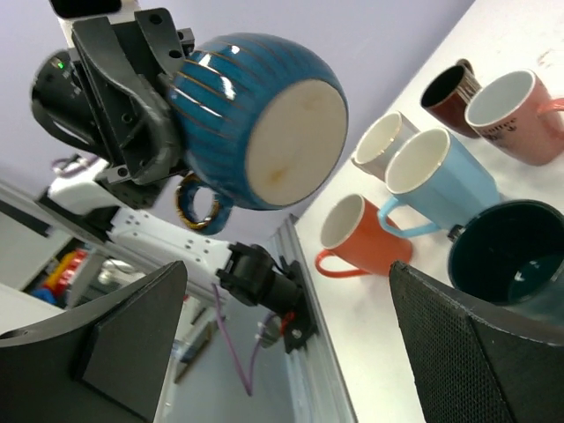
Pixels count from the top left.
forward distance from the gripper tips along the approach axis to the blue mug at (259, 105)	47 millimeters
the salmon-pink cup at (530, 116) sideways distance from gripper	right 223 millimeters
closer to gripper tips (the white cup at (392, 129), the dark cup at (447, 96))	the white cup
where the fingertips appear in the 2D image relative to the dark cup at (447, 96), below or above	below
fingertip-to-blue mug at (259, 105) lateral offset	left 11 millimeters
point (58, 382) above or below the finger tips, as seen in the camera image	below
